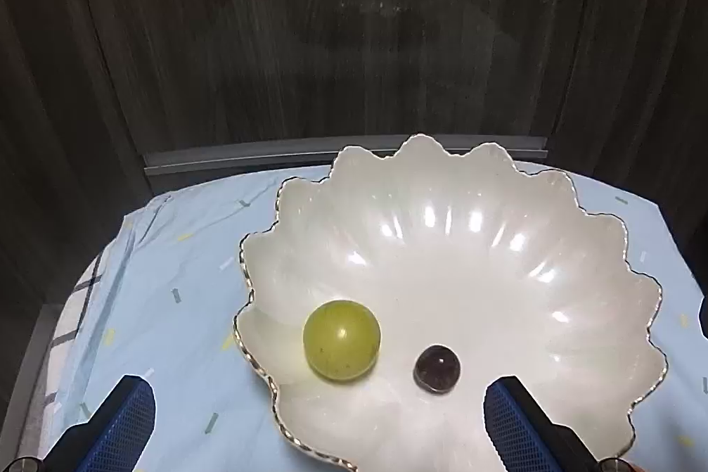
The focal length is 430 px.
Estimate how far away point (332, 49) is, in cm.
45.2
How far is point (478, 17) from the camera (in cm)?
41.4
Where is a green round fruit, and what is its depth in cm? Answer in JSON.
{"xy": [342, 341], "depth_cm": 24.9}
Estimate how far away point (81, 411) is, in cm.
25.9
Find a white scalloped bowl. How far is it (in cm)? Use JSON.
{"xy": [500, 261], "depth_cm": 32.8}
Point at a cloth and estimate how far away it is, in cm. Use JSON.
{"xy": [197, 345], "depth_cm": 29.9}
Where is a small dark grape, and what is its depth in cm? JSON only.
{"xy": [436, 366], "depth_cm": 25.2}
